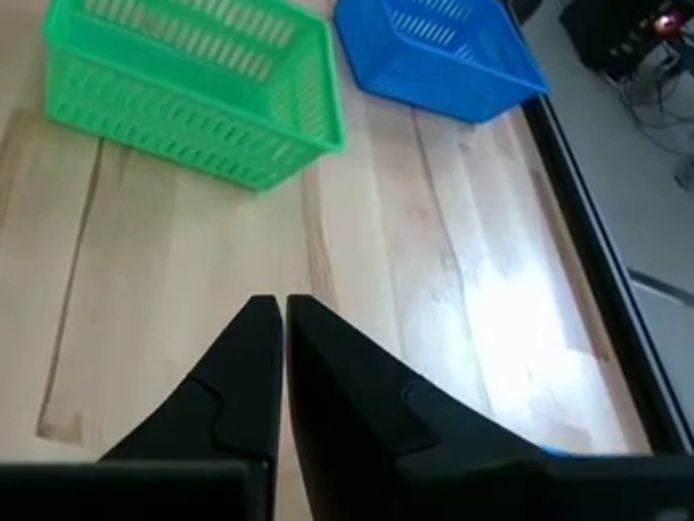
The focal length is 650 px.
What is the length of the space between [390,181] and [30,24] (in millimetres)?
239

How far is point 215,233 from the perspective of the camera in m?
0.322

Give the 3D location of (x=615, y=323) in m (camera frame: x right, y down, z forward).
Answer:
(0.180, 0.042, 0.483)

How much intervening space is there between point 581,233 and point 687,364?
2046 mm

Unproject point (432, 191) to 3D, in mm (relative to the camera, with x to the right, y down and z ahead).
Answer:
(56, -47, 454)

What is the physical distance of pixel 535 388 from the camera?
1.321 feet

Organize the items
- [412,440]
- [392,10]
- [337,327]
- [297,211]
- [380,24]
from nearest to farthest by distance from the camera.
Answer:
1. [412,440]
2. [337,327]
3. [297,211]
4. [380,24]
5. [392,10]

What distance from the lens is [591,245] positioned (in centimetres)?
51.7

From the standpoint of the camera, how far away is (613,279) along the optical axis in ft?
1.632

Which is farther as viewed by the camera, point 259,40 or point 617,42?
point 617,42

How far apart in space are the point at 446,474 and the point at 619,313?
1.537 feet

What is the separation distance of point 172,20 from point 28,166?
13.6 cm

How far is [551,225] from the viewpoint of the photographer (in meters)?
0.518

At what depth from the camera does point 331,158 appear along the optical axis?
410 millimetres

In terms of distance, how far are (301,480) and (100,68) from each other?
0.646 feet

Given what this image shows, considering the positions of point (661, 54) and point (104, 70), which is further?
point (661, 54)

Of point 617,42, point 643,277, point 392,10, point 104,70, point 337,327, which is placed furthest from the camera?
point 617,42

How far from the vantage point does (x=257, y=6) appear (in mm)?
364

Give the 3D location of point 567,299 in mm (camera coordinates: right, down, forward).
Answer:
(147, 25, 475)

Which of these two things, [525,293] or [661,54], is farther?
[661,54]

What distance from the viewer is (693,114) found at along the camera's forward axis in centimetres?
361.4

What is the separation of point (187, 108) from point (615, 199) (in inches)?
105.94

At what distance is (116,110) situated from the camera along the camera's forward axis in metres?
0.287
